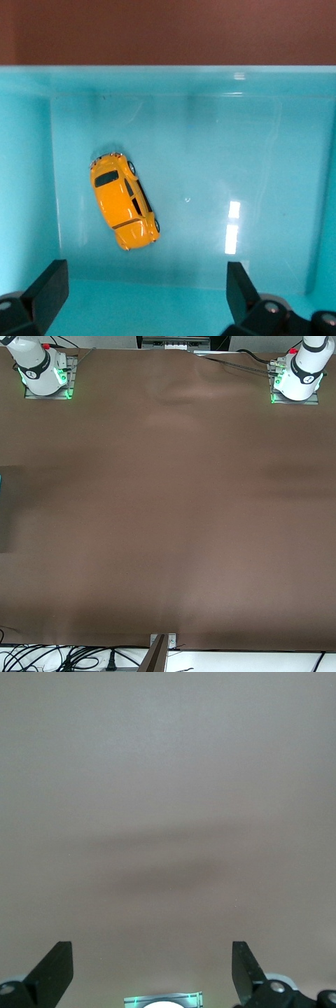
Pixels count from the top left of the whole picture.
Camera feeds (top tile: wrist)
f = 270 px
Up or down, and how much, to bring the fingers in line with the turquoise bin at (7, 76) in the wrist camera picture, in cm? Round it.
12 cm up
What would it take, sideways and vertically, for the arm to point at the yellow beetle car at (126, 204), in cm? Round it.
3 cm to the left; 1 cm up
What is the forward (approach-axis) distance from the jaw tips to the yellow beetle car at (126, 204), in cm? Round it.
approx. 11 cm
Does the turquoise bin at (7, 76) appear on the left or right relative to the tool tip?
left
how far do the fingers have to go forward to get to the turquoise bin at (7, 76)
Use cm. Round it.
approx. 5 cm
